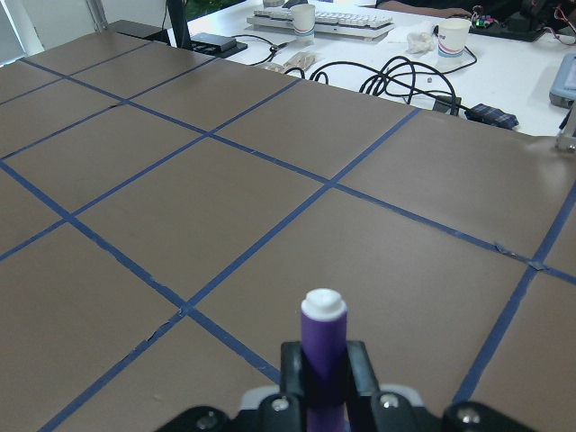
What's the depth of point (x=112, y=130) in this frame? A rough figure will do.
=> Roughly 71 centimetres
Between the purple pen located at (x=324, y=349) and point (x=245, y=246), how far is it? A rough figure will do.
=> Roughly 34 centimetres
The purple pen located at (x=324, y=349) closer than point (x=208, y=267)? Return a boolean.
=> True
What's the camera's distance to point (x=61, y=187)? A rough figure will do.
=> Roughly 59 centimetres
